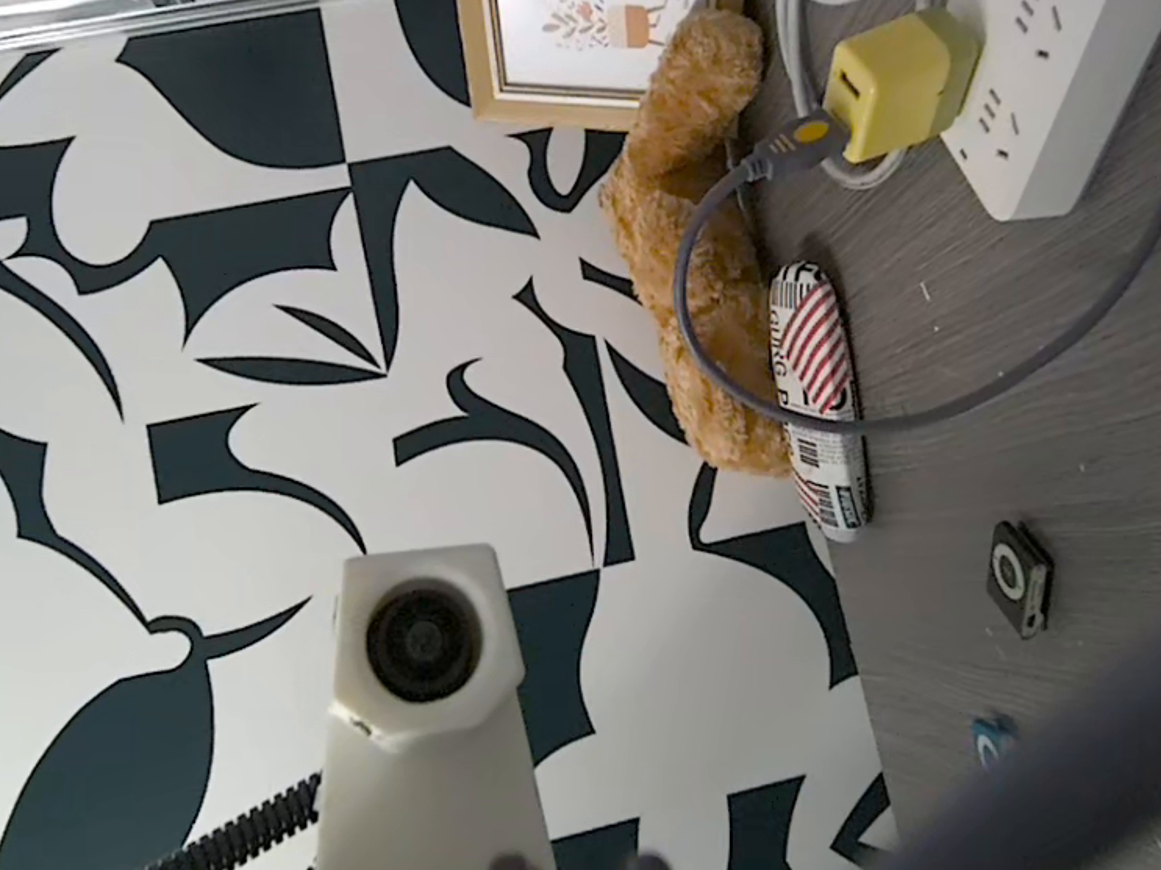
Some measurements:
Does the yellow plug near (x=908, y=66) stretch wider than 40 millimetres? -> Yes
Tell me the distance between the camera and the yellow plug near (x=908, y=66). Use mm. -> Approximately 362 millimetres
